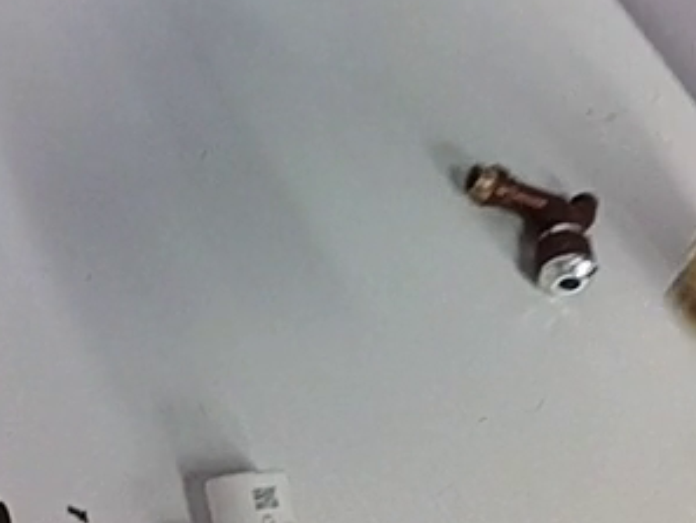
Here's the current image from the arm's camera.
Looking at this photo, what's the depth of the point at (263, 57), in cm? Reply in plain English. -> It's about 49.3 cm away.
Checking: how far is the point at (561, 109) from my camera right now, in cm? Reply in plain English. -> Estimated at 60.4 cm.
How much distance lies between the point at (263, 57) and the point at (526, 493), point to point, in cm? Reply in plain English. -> My estimate is 31.0 cm.
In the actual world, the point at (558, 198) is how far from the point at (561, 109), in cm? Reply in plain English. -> About 11.3 cm, straight-line.
